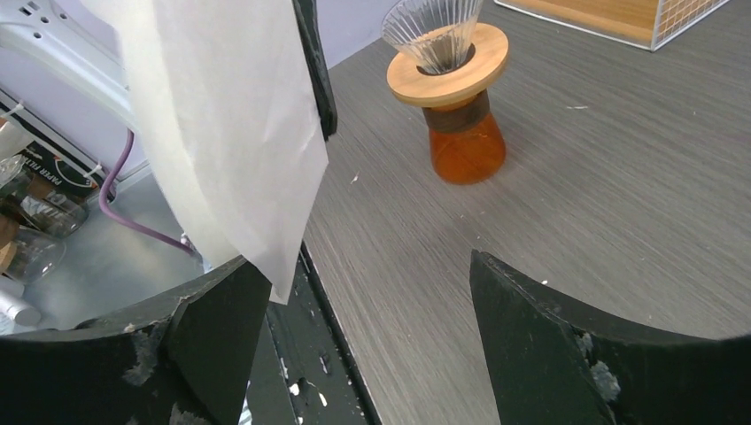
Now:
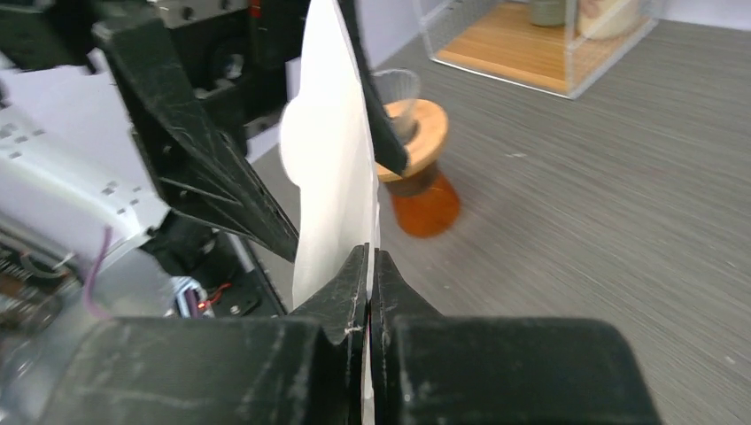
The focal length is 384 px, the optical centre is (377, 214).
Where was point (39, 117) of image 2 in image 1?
[76, 16]
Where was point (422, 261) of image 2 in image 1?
[456, 209]
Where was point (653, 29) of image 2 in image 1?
out of view
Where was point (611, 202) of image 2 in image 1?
[687, 166]
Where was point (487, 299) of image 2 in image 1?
[524, 256]
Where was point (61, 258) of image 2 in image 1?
[90, 169]
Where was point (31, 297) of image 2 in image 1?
[60, 204]
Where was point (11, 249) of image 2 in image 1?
[44, 153]
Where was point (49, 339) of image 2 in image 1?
[72, 245]
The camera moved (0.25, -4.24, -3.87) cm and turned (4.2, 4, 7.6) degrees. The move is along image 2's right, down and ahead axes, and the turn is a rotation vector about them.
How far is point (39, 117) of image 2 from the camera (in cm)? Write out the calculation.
In image 1: (76, 16)
Lens distortion: small
Corrected for the turn = (76, 16) rotated by (-4.2, -4, -7.6) degrees = (18, 83)
Parallax in y = 83 - 117 = -34 px
Pixels from centre = 83 - 214 = -131 px
Depth = (focal length × move down - pixels from centre × move ahead) / parallax = (384 × (-4.24) - (-131) × (-3.87)) / (-34) = (-1628.16 - 506.97) / (-34) = -2135.13 / (-34) = 62.8 cm
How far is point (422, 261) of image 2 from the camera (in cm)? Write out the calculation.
In image 1: (456, 209)
Lens distortion: small
Corrected for the turn = (456, 209) rotated by (-4.2, -4, -7.6) degrees = (429, 228)
Parallax in y = 228 - 261 = -33 px
Pixels from centre = 228 - 214 = 14 px
Depth = (focal length × move down - pixels from centre × move ahead) / parallax = (384 × (-4.24) - 14 × (-3.87)) / (-33) = (-1628.16 - (-54.18)) / (-33) = -1573.98 / (-33) = 47.7 cm
